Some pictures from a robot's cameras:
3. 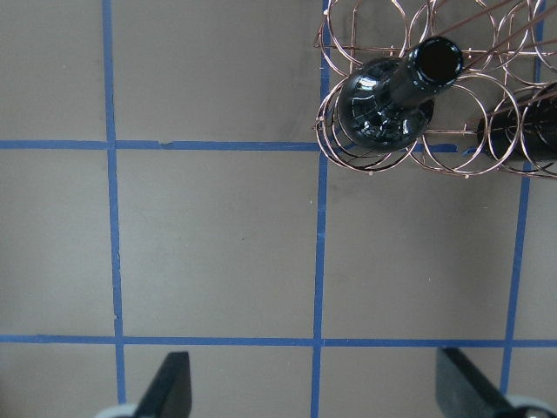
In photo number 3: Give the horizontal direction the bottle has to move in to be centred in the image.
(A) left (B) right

(A) left

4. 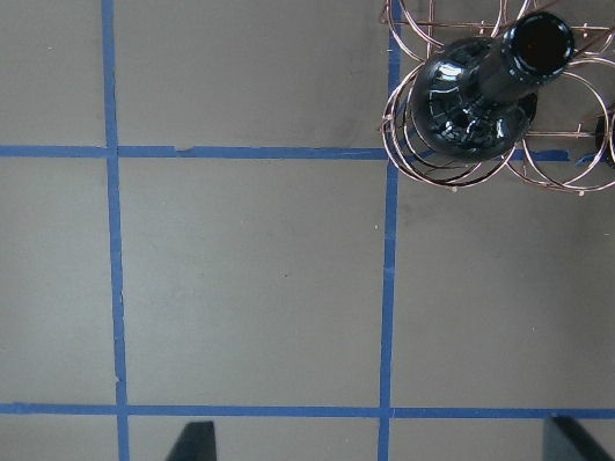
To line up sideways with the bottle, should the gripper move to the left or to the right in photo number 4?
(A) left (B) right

(B) right

